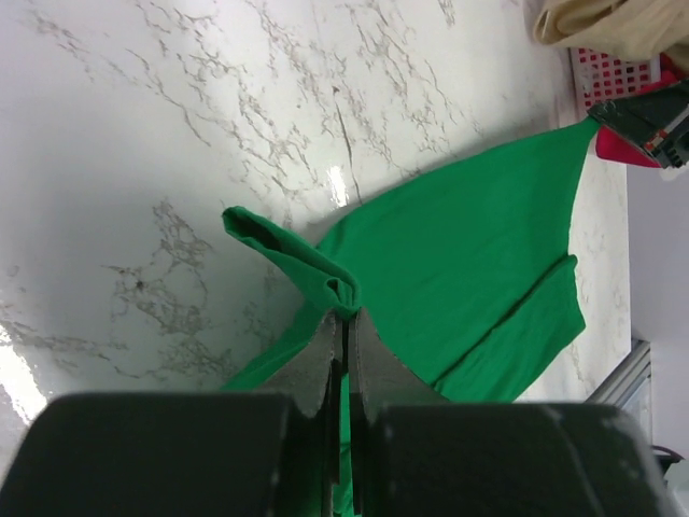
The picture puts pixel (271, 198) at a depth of 31.4 cm.
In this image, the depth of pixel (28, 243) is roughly 23.2 cm.
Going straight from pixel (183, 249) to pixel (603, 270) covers 62.6 cm.
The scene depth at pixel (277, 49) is 30.1 cm.
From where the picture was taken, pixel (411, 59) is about 37.5 cm away.
